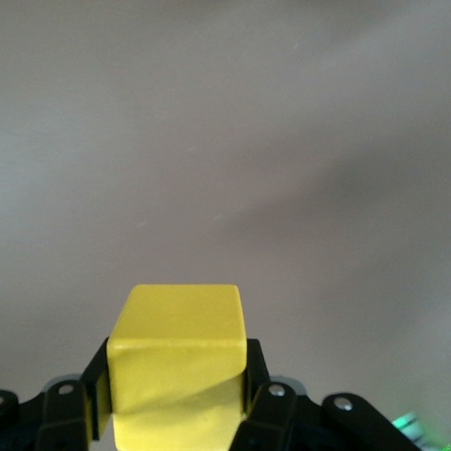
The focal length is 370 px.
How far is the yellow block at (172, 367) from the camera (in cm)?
13.2
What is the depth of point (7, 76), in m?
0.408
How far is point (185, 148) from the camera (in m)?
0.446
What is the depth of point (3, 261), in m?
0.456
